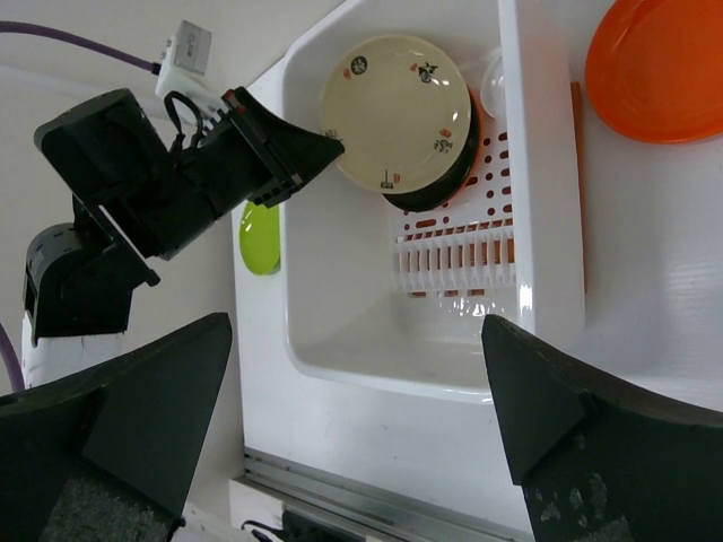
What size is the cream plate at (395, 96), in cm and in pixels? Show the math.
Real span ~ 15.3 cm
Edge pixels: (366, 42), (427, 184)
Span in pixels = sqrt((427 - 366)**2 + (184 - 42)**2) = 155 px
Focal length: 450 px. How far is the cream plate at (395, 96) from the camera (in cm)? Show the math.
Depth = focal length * real span / span in pixels = 450 * 15.3 / 155 = 44.4 cm
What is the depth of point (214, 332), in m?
0.135
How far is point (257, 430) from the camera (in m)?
0.824
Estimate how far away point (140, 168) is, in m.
0.298
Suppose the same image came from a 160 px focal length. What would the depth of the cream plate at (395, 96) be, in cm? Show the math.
Depth = focal length * real span / span in pixels = 160 * 15.3 / 155 = 15.8 cm
